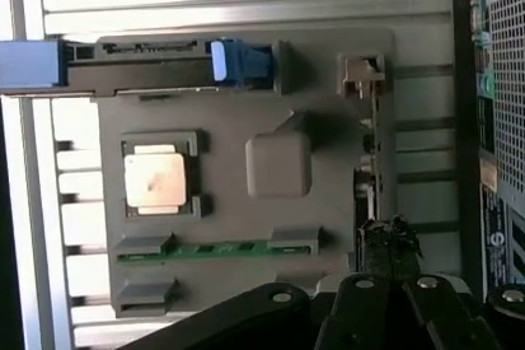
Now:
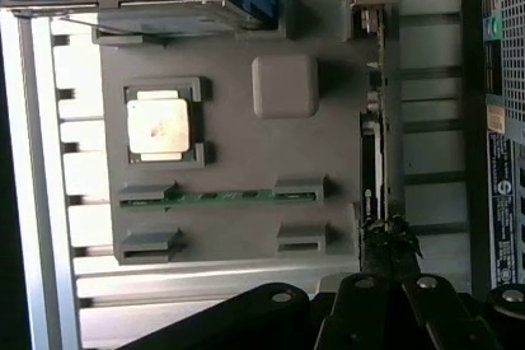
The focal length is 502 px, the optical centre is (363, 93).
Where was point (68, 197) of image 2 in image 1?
[66, 248]
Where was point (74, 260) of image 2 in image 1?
[72, 309]
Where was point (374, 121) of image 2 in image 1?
[367, 183]
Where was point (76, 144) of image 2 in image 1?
[75, 194]
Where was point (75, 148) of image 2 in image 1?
[74, 198]
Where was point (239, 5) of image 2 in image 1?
[233, 86]
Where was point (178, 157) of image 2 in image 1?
[175, 210]
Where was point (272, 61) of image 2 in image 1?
[265, 144]
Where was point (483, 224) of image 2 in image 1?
[477, 273]
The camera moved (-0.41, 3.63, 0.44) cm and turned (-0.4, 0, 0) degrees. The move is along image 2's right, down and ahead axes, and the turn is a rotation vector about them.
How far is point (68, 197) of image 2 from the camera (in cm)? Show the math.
In image 1: (66, 248)
Lens distortion: small
Without the rotation = (66, 248) rotated by (0.4, 0, 0) degrees = (67, 244)
Parallax in y = 244 - 197 = 47 px
Pixels from centre = 244 - 93 = 151 px
Depth = (focal length × move down - pixels from centre × move ahead) / parallax = (502 × 3.63 - 151 × 0.44) / 47 = (1822.26 - 66.44) / 47 = 1755.82 / 47 = 37.4 cm
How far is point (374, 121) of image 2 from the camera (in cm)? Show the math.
In image 1: (367, 183)
Lens distortion: small
Without the rotation = (367, 183) rotated by (0.4, 0, 0) degrees = (367, 179)
Parallax in y = 179 - 121 = 58 px
Pixels from centre = 179 - 93 = 86 px
Depth = (focal length × move down - pixels from centre × move ahead) / parallax = (502 × 3.63 - 86 × 0.44) / 58 = (1822.26 - 37.84) / 58 = 1784.42 / 58 = 30.8 cm
